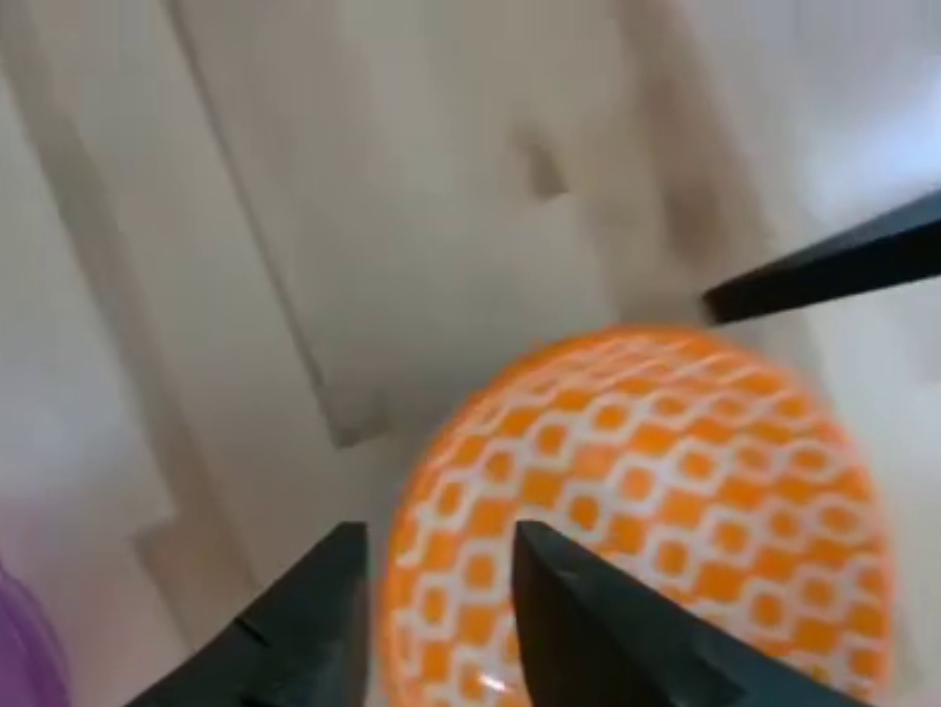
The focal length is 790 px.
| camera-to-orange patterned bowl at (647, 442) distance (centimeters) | 17.8 |
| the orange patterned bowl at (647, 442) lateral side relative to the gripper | right |
